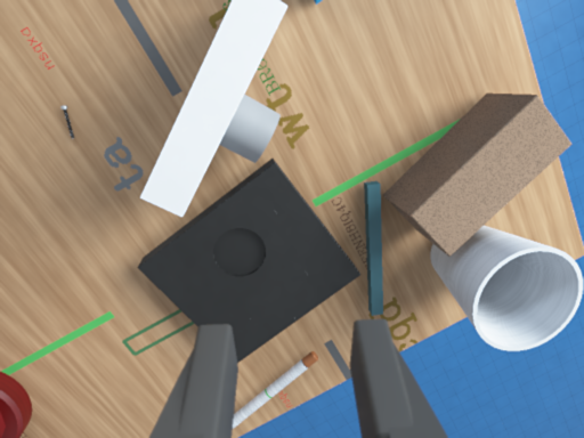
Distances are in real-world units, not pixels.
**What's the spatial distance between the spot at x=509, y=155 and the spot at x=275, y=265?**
194 mm

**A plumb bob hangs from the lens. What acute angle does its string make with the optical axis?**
20°

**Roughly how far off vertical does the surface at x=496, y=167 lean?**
90°

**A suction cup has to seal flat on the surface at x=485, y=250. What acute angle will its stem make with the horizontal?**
8°

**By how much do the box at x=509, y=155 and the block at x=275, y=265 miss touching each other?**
56 mm

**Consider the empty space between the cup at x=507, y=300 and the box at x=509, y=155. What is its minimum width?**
11 mm

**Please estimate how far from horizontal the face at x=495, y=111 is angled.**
90°

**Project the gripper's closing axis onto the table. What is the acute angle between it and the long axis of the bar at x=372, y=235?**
86°

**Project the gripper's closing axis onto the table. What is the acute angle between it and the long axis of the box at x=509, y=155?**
44°

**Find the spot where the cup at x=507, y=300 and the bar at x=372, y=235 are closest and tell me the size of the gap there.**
48 mm

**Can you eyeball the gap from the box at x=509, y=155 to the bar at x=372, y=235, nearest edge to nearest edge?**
5 mm

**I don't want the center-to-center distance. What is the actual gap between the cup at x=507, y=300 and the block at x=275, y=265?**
69 mm

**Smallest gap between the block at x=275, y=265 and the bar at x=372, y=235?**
12 mm

